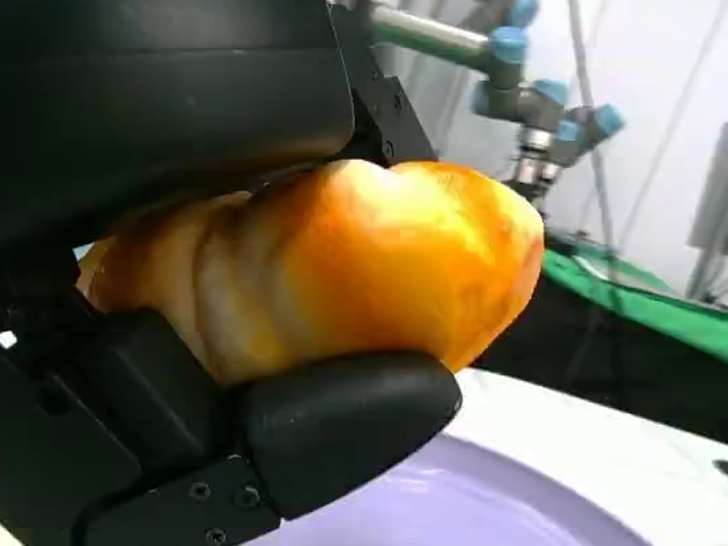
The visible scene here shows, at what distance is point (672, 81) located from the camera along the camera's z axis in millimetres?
1753

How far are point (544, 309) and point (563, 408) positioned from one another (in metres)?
0.297

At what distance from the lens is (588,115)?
1258 millimetres

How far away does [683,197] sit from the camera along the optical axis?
1.783 meters

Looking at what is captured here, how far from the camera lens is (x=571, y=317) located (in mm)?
744

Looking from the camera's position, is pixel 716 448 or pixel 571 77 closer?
pixel 716 448

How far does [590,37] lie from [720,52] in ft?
1.371

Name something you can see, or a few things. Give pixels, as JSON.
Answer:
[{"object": "bread", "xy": [331, 268]}]

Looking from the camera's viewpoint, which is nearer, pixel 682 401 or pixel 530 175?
pixel 682 401

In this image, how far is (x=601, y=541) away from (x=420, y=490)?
0.269 ft

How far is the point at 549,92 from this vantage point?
1.100 meters

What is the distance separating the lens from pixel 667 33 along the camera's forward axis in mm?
1733

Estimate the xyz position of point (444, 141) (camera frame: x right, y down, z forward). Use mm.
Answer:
(281, -462, 1897)

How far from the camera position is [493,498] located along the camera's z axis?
252 mm

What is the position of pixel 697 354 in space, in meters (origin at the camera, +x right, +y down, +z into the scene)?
(0.461, 0.113, 0.735)

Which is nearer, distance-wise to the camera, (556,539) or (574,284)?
(556,539)

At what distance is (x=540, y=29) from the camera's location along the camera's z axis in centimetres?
174.3

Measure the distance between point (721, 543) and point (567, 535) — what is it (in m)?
0.156
